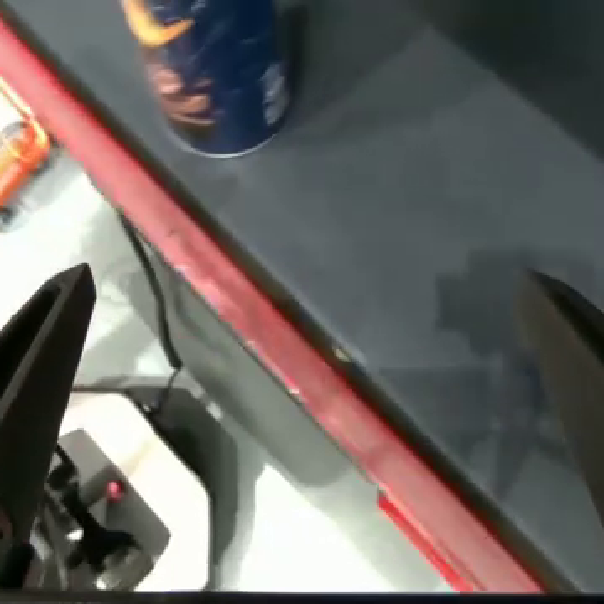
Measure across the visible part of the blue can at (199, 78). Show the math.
True size ~ 5.7 cm
Edges: (148, 78), (284, 78)
Size in pixels = 284 - 148 = 136 px
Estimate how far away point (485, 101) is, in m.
0.266
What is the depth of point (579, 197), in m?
0.254
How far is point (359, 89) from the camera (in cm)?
27.3
